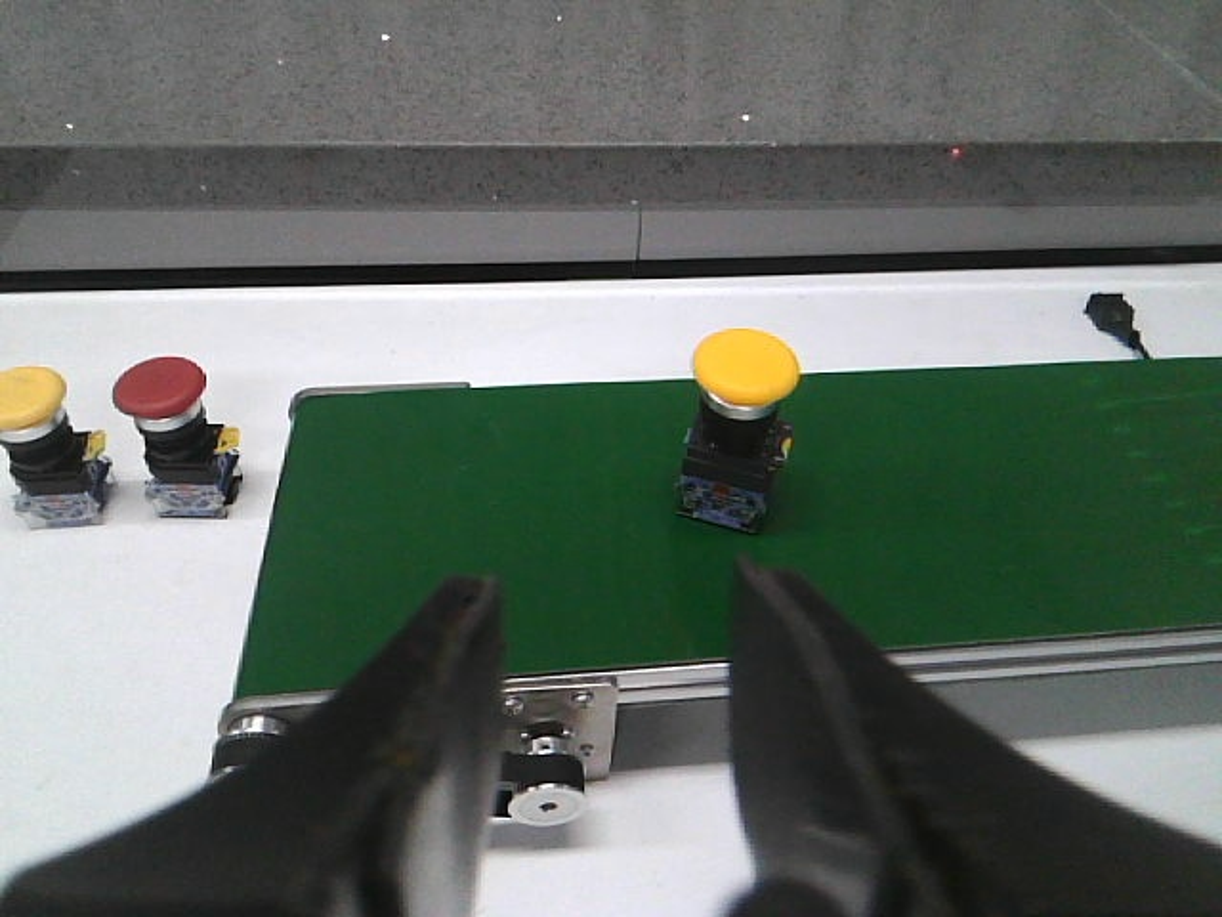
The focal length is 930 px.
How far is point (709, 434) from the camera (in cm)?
34.4
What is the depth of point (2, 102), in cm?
55.5
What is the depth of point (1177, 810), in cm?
35.4
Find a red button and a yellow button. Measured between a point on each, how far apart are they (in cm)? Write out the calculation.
Red button: at (159, 386), depth ~ 41.2 cm
Yellow button: at (745, 363), depth ~ 33.1 cm
Difference in the image plane ~ 24.5 cm
Depth difference = 41.2 - 33.1 = 8.1 cm
Total distance = sqrt(difference in the image plane**2 + depth difference**2) = sqrt(24.5**2 + 8.1**2) = 25.8 cm
